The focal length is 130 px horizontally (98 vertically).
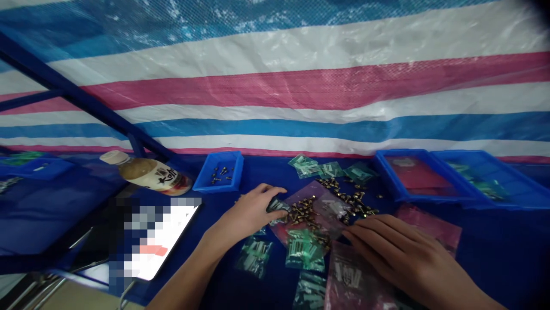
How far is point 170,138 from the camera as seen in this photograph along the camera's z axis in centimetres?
46.1

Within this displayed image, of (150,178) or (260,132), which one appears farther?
(260,132)

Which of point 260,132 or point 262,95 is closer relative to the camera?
point 262,95

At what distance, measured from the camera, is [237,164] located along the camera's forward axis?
352 mm

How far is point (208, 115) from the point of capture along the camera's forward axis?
1.158 ft

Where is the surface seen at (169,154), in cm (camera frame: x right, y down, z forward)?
(-38.3, -0.7, 49.3)

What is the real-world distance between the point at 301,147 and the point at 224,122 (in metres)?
0.234

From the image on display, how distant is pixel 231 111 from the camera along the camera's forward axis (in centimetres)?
31.3

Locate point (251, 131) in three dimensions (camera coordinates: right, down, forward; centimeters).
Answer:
(-6.4, -9.1, 38.5)

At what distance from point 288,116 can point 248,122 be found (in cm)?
11.7

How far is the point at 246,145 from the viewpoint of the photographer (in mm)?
432

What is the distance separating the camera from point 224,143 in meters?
0.442

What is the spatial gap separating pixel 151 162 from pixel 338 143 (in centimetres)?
43.6

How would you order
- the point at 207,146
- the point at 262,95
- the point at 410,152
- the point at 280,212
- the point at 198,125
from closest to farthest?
the point at 262,95 → the point at 280,212 → the point at 410,152 → the point at 198,125 → the point at 207,146

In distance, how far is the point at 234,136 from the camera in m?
0.417

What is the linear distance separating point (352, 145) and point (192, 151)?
505 millimetres

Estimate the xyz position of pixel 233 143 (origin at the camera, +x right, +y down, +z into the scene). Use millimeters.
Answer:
(-132, -52, 436)

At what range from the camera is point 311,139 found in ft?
1.196

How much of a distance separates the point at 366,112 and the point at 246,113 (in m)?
0.242

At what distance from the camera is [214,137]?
433mm

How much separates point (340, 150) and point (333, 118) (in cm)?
15.5

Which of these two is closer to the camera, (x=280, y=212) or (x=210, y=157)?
(x=280, y=212)

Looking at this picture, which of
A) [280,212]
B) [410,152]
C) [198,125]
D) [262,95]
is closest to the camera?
[262,95]
